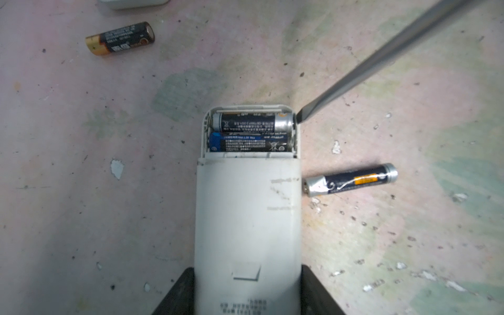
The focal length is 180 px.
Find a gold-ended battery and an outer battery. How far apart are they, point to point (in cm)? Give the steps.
Gold-ended battery: pixel (119, 38), depth ≈ 11.4 cm
Outer battery: pixel (251, 122), depth ≈ 9.4 cm
Gap across the image ≈ 10.1 cm
Depth gap = 11.4 - 9.4 = 2.0 cm
Straight-line distance = sqrt(gap across the image^2 + depth gap^2) = sqrt(10.1^2 + 2.0^2) = 10.3 cm
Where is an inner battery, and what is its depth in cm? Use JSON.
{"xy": [245, 144], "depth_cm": 9.5}
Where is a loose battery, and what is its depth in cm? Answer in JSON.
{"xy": [350, 180], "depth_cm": 8.9}
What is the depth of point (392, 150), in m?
0.095
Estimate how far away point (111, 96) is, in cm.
12.2
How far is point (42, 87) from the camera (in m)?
0.132
